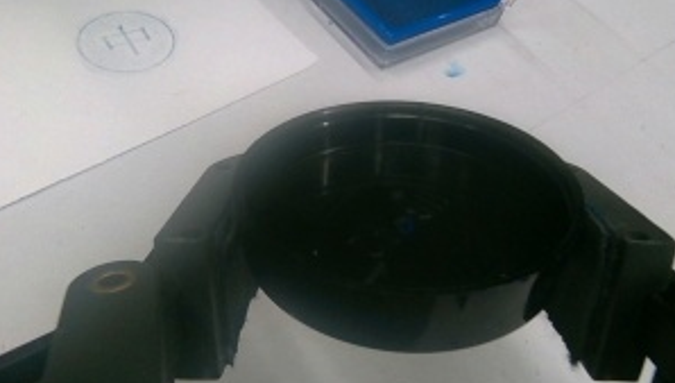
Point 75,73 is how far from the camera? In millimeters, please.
197 mm or so.
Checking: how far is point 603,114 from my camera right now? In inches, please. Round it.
That's 10 in.
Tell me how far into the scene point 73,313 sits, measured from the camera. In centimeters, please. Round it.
Approximately 6 cm.
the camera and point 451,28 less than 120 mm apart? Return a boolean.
false
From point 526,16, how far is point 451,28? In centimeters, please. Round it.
About 7 cm.
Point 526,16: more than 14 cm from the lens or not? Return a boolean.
true
